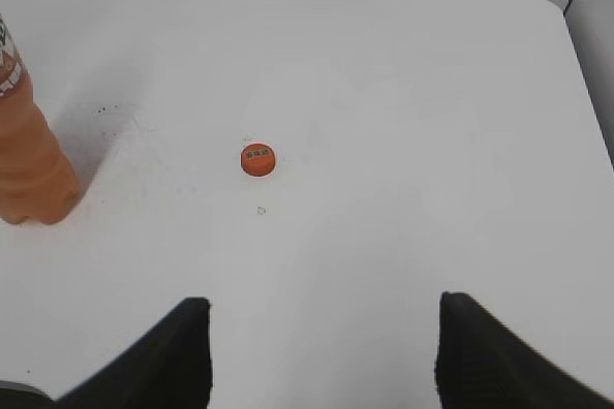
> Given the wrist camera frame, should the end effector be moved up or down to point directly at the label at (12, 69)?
Up.
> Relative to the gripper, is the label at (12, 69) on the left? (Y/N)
Y.
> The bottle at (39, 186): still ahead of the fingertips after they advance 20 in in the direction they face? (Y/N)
N.
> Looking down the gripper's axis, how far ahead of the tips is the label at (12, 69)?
Approximately 8.4 in.
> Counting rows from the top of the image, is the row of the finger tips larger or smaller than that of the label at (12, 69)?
Larger.
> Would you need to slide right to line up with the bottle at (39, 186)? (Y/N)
N.
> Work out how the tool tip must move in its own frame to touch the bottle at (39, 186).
Left 8.0 in, down 2.0 in, forward 9.9 in.
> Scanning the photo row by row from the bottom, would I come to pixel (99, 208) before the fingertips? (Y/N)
N.
